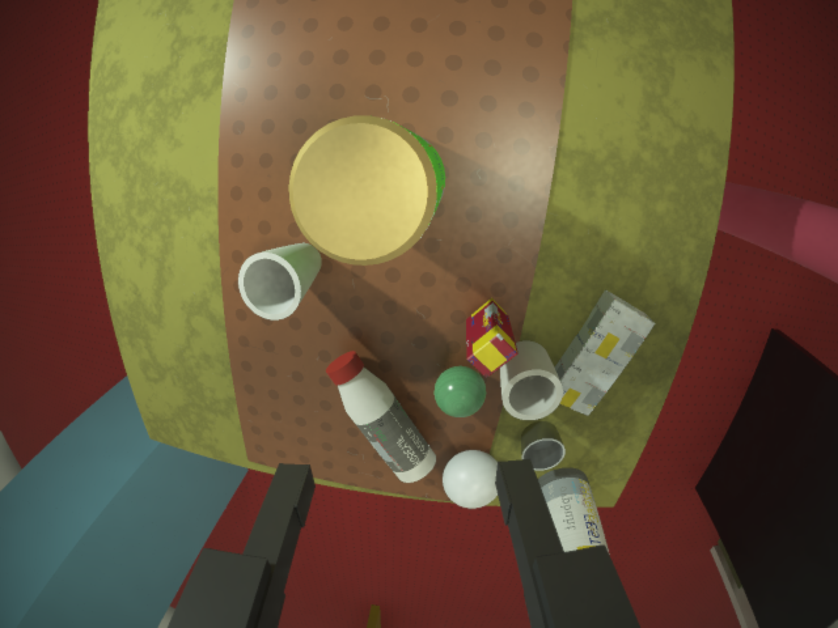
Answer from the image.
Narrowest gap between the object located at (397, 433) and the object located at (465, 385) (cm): 3.3 centimetres
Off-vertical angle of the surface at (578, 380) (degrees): 90°
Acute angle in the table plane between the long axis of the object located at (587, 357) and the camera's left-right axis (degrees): 66°
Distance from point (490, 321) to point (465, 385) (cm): 5.8 centimetres
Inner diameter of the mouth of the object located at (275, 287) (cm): 3.9 centimetres
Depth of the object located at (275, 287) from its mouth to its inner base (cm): 6.5 centimetres
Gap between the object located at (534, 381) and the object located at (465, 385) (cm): 1.3 centimetres
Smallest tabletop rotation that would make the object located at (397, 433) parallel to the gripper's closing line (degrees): 62°
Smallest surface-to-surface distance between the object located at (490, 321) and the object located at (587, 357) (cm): 6.2 centimetres
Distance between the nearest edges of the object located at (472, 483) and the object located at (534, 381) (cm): 6.9 centimetres
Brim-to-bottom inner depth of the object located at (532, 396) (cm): 4.7 centimetres
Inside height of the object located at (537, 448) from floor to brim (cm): 2.5 centimetres
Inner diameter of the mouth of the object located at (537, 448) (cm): 3.7 centimetres
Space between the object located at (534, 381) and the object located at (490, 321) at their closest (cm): 2.1 centimetres
